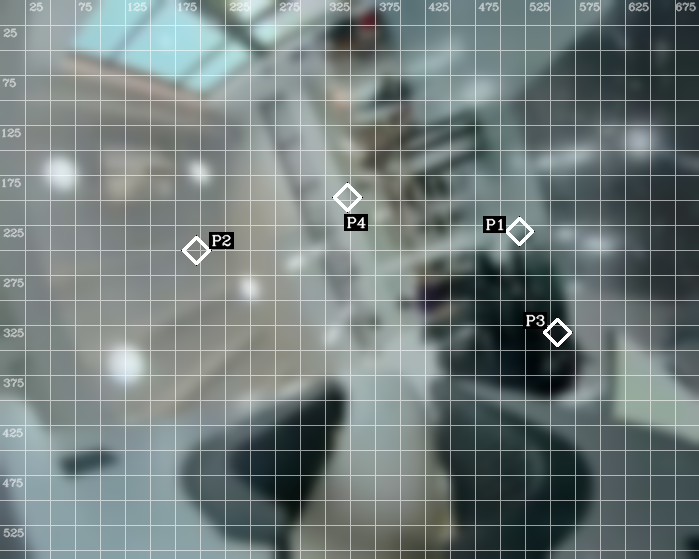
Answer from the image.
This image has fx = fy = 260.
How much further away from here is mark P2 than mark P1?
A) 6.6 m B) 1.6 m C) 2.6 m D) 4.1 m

D

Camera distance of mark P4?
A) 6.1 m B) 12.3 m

A

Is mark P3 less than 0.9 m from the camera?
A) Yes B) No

B

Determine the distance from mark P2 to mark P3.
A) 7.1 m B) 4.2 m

A

